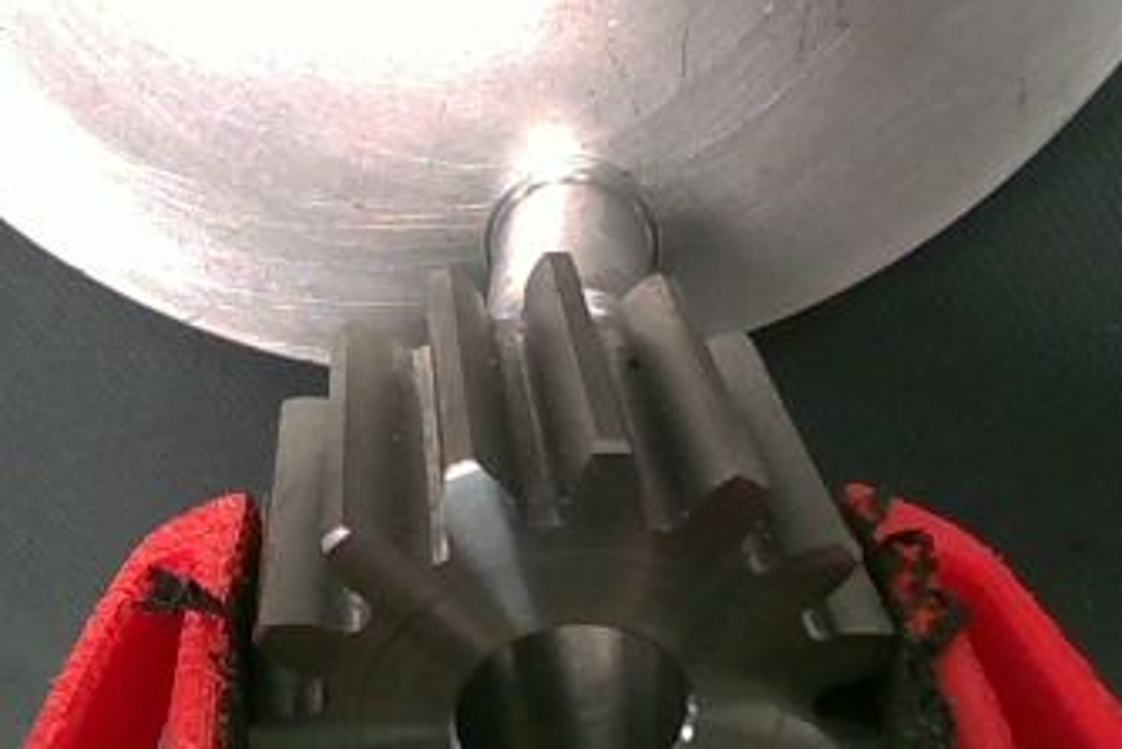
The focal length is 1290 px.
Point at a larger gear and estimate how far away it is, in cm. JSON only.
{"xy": [566, 616], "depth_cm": 8.0}
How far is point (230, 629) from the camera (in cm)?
8.0
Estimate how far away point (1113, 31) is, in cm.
11.9
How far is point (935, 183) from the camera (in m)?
0.126
